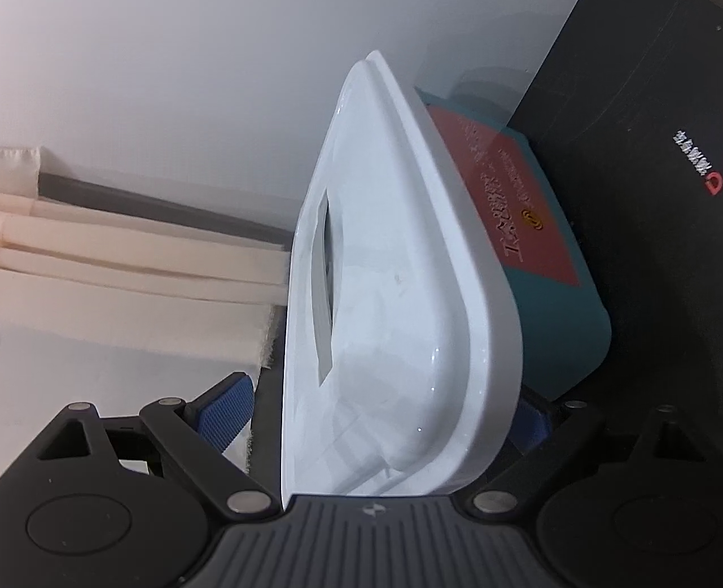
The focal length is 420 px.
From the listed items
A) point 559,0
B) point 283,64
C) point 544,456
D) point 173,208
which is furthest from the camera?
point 173,208

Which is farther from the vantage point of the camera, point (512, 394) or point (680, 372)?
point (680, 372)

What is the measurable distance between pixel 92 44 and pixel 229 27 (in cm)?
17.3

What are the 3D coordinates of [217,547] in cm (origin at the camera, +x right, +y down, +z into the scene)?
(-2.1, 3.6, 5.0)

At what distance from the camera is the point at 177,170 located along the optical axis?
0.51 m

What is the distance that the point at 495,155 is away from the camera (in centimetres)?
28.6

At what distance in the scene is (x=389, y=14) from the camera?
1.096ft

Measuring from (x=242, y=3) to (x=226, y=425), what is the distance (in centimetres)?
39.4

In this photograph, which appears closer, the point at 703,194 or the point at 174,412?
the point at 174,412

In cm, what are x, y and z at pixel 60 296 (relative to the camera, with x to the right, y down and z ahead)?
(-34.5, 0.6, 38.9)

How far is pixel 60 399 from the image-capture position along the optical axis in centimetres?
36.1

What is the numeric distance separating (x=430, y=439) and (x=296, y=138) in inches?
17.29

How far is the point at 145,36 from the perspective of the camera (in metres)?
0.34

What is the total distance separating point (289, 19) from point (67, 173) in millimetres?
414

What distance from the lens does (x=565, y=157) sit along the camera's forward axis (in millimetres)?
288

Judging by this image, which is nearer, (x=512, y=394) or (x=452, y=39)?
(x=512, y=394)

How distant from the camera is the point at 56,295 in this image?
1.274ft

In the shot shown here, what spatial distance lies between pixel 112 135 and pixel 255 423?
0.41 meters

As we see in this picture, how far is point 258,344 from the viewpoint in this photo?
419 mm

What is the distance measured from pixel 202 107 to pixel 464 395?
460 mm

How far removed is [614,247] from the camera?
22.7cm

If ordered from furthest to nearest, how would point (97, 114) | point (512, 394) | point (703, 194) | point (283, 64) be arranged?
1. point (97, 114)
2. point (283, 64)
3. point (703, 194)
4. point (512, 394)

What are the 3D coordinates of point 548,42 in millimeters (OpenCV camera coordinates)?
(187, -253, 336)
